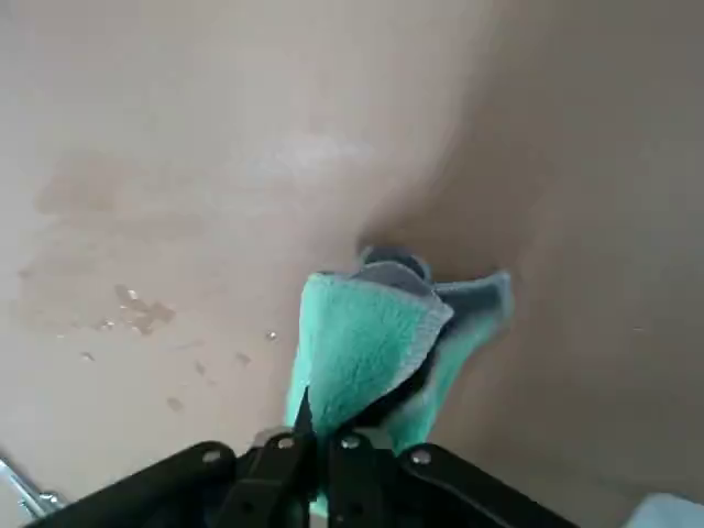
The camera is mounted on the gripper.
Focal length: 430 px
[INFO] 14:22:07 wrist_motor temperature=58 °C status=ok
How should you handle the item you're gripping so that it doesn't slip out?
Keep a firm grip on its folds.
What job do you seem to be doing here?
Wiping up a spill.
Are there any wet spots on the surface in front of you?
Yes, there are some drops and damp patches on the left.
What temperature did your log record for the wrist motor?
58 °C
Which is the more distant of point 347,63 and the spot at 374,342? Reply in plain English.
The more distant is point 347,63.
